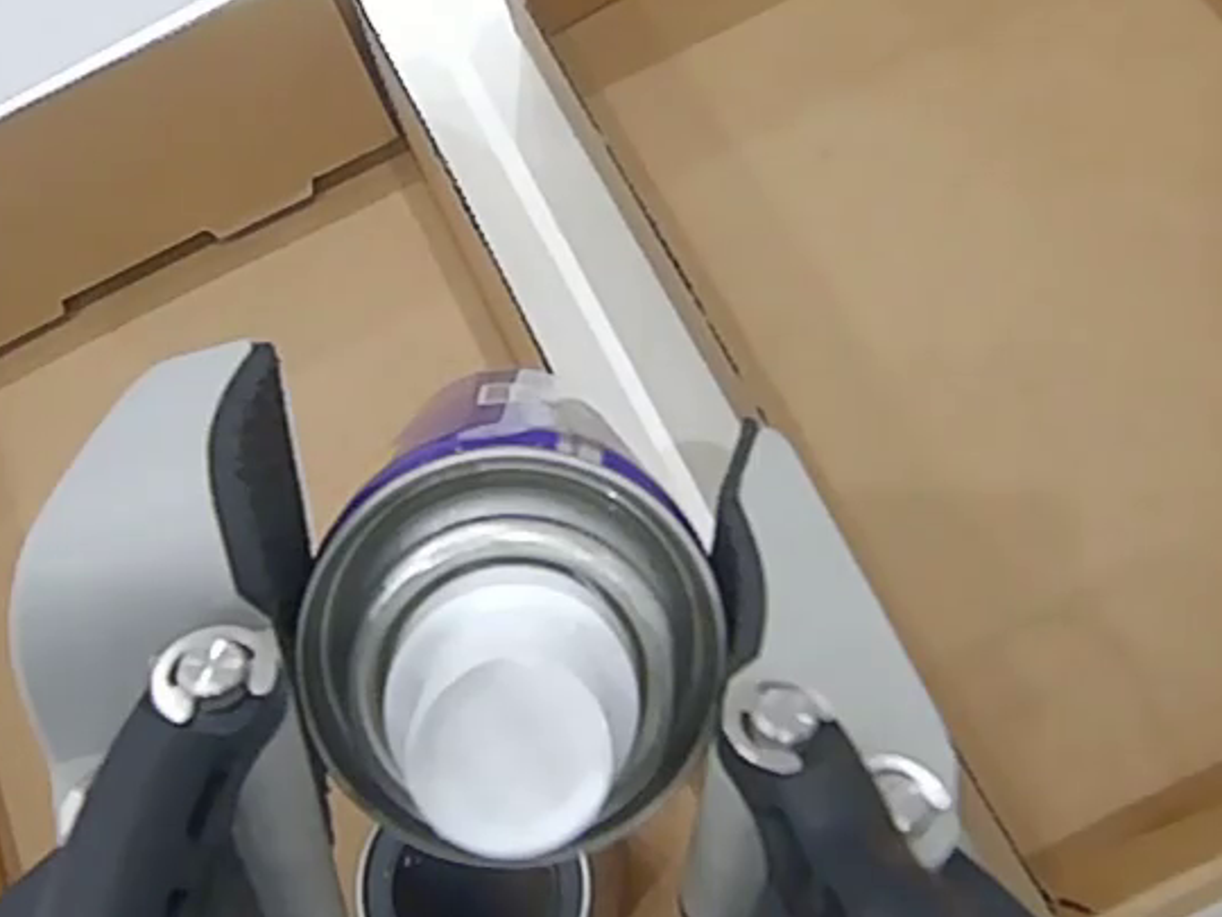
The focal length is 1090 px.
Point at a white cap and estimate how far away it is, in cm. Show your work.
Position in the image: (512, 687)
Edge pixels: (447, 842), (566, 578)
Size in the image = sqrt((566 - 447)^2 + (842 - 578)^2) = 290 px
Real size: about 2.6 cm
Distance = focal length * real size / size in the image = 1090 * 2.6 / 290 = 9.8 cm
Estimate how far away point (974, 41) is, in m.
0.35
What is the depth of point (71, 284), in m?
0.36
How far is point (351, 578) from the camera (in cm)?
11.0
